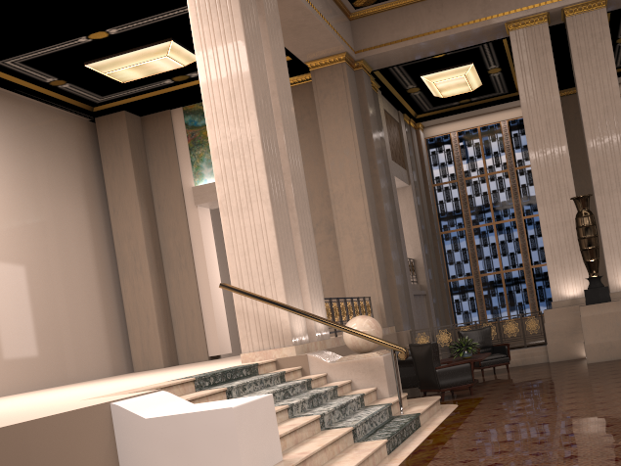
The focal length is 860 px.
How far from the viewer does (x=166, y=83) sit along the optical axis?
56.8 feet

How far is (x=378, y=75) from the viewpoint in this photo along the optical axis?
62.7 feet

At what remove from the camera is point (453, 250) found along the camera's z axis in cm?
2397

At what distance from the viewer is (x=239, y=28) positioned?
11184mm

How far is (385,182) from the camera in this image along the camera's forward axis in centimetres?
1770

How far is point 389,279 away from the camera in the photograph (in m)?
17.0

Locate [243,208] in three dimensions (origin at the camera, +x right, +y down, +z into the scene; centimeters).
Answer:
(-86, -31, 1102)

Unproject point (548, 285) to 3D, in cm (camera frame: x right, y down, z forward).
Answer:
(635, 141, 2316)

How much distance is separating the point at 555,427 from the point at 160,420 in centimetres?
395

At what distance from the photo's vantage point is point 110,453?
587 centimetres

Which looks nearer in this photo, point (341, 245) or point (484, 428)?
point (484, 428)

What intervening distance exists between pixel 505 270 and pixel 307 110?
8648 millimetres

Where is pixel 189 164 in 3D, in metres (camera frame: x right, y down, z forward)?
(-2.57, -1.42, 18.41)

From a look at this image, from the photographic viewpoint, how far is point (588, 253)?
47.9ft

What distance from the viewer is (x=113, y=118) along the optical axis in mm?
18148

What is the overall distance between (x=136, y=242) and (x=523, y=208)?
36.0ft

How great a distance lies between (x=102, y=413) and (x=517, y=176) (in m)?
19.3

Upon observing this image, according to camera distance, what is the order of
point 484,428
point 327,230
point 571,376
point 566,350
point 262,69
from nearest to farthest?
point 484,428, point 262,69, point 571,376, point 566,350, point 327,230

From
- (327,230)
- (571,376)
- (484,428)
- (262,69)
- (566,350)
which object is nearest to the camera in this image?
(484,428)

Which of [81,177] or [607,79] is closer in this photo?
[607,79]

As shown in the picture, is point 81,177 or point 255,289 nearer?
point 255,289

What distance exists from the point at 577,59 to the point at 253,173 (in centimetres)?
800

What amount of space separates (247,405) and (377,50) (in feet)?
40.2
